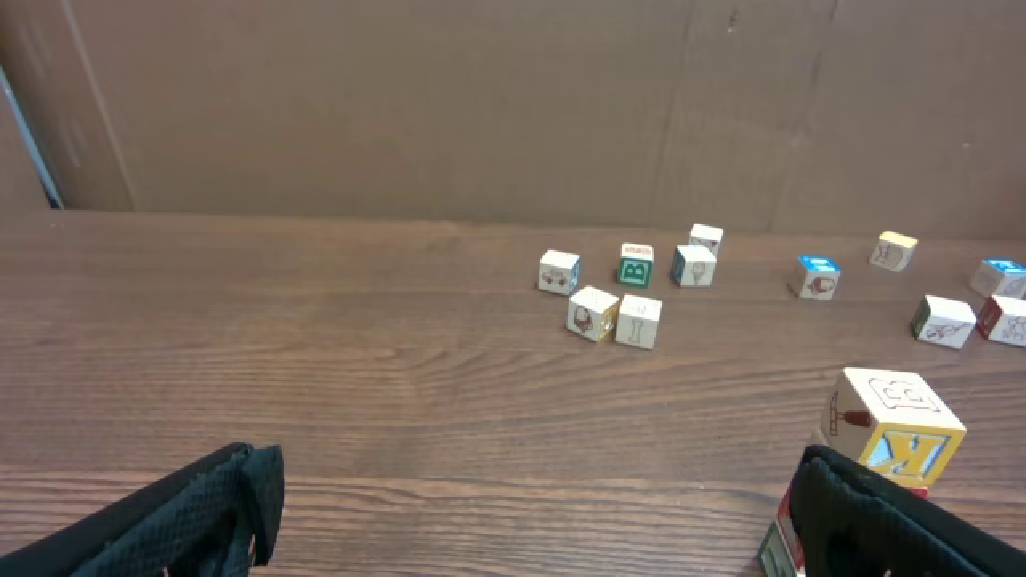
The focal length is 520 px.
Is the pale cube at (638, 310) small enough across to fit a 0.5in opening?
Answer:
nope
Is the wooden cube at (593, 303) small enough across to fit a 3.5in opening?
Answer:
yep
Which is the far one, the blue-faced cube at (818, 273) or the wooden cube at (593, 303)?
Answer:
blue-faced cube
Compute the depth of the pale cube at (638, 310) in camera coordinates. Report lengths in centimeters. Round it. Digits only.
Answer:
41
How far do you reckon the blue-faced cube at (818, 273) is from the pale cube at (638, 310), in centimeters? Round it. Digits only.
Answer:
20
